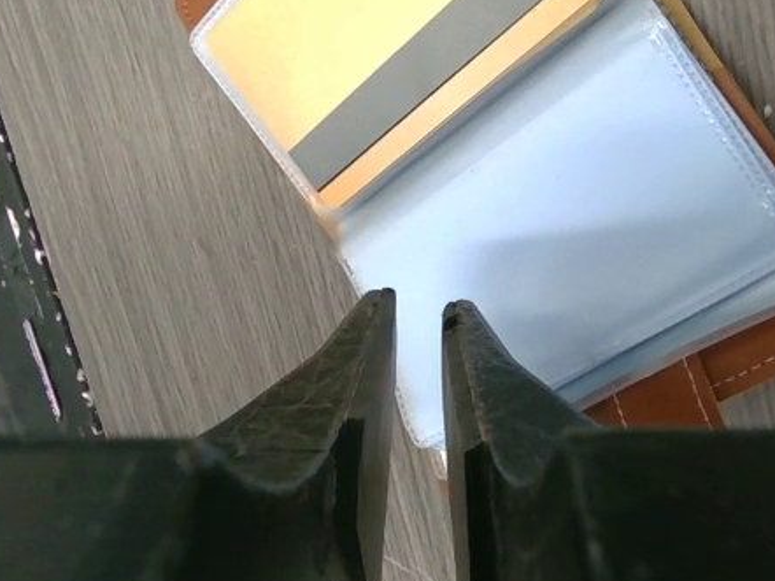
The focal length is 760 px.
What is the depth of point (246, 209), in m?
0.217
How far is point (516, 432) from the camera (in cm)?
8.2
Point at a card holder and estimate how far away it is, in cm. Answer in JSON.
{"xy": [453, 48], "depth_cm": 16.6}
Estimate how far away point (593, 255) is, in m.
0.162
